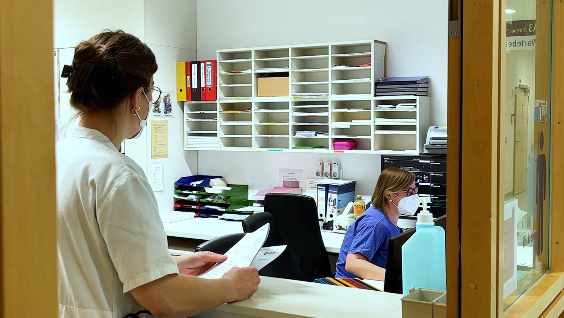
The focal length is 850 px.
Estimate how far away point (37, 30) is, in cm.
128.6
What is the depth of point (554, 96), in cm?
263.8
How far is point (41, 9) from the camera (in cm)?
128.9
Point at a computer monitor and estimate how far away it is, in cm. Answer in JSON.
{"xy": [396, 258], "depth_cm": 296.0}
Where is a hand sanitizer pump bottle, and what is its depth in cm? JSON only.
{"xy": [424, 254], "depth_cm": 233.5}
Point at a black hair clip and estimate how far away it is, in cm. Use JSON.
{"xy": [78, 75], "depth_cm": 233.7}
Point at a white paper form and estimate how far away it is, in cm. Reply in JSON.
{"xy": [240, 253], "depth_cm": 249.8}
